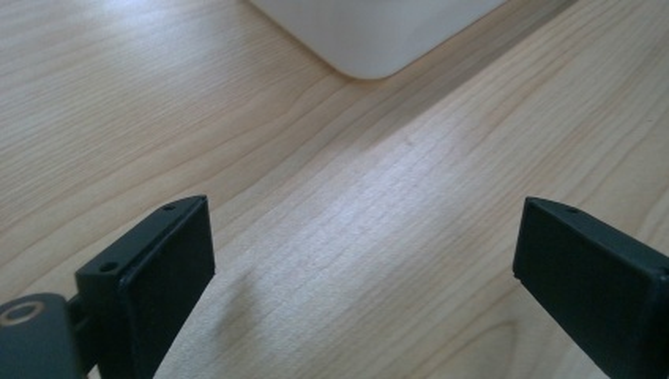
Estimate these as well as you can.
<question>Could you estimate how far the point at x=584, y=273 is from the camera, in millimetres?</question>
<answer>around 72 millimetres</answer>
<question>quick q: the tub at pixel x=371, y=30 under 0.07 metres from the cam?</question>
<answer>no</answer>
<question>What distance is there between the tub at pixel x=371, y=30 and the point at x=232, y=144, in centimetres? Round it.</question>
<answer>around 7 centimetres</answer>
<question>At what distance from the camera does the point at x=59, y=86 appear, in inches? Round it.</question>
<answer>around 7 inches</answer>
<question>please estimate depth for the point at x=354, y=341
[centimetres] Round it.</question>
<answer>around 11 centimetres</answer>
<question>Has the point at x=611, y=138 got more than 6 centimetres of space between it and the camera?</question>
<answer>yes</answer>
